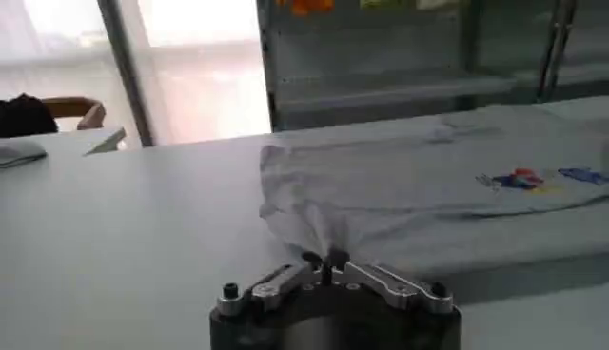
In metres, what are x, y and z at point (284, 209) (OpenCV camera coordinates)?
(-0.022, 0.032, 0.327)

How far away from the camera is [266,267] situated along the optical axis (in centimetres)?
26.4

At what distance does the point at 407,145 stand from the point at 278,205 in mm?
253

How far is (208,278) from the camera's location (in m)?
0.26

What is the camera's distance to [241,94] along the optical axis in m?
1.62

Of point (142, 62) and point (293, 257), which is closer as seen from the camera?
point (293, 257)

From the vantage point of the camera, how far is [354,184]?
0.38m

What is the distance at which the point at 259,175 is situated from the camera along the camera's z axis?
17.06 inches

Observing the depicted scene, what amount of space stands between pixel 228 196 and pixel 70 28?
1.67 metres

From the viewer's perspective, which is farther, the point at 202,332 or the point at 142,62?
the point at 142,62

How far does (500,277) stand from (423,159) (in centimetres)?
22.5

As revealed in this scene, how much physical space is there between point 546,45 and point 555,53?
4.0 centimetres

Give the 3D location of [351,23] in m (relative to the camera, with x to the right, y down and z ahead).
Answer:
(0.200, -0.676, 1.357)

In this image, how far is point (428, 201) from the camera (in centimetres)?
33.4

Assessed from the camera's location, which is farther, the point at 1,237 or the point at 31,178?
the point at 31,178

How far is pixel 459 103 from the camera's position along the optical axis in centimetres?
152.0

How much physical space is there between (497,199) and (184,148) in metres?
0.48

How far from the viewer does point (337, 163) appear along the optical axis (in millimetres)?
441

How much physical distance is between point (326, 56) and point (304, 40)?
0.391ft

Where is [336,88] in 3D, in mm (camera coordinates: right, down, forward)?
(121, -355, 1237)

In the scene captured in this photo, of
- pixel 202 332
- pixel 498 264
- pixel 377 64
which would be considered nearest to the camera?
pixel 202 332

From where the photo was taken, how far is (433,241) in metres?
0.27

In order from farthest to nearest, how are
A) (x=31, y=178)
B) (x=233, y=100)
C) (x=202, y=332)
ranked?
1. (x=233, y=100)
2. (x=31, y=178)
3. (x=202, y=332)
